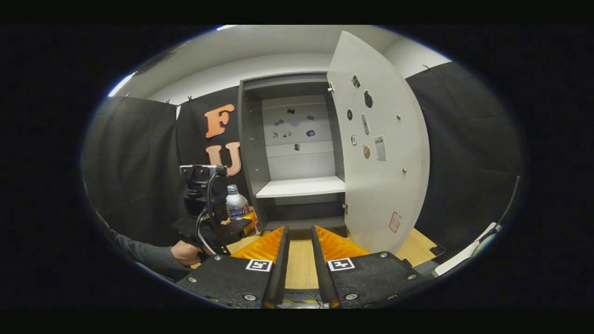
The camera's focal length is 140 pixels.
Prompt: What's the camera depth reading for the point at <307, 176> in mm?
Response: ~909mm.

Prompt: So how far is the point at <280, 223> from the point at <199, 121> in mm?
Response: ~1015mm.

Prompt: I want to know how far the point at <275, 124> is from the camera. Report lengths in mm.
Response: ~807mm.

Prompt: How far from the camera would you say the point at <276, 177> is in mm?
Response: ~896mm.

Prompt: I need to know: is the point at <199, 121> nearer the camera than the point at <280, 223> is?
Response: No.

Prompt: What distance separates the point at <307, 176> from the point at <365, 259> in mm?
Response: ~848mm.

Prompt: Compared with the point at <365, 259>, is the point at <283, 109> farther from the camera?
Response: Yes.

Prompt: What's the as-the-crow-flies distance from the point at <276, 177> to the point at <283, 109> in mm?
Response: ~502mm.

